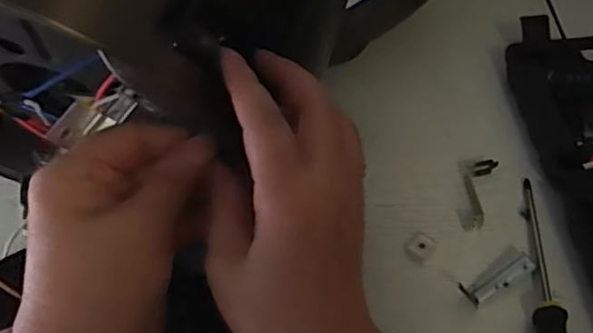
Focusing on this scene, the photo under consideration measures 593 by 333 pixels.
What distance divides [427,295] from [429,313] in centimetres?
1.4

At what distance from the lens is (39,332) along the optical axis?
0.748ft

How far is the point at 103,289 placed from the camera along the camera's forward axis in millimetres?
231

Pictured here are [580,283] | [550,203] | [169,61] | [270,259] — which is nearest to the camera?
[270,259]

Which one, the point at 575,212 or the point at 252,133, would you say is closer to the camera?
the point at 252,133

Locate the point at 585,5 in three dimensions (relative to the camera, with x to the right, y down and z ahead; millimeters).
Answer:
(312, -175, 575)

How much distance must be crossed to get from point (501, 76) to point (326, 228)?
349 mm

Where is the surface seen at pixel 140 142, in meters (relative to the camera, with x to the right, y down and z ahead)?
(-0.065, -0.009, 0.264)

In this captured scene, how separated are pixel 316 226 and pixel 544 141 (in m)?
0.287

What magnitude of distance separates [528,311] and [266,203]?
0.224 metres

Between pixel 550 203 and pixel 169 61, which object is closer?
pixel 169 61

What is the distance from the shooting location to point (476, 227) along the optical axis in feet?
1.325

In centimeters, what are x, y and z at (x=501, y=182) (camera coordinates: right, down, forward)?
(16.5, 1.2, 42.8)

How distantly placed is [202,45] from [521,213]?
26.7 cm

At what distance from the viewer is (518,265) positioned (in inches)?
14.37

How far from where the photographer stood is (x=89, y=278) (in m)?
0.230

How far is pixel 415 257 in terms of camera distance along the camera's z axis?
39.4cm

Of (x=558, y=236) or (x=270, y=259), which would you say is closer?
(x=270, y=259)

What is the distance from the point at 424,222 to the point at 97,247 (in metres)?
0.250

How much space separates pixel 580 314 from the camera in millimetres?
345

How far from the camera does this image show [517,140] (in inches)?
17.71

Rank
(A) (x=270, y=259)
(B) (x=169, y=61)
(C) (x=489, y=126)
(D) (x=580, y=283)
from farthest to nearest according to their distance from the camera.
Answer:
(C) (x=489, y=126)
(D) (x=580, y=283)
(B) (x=169, y=61)
(A) (x=270, y=259)

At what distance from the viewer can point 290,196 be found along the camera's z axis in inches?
8.75
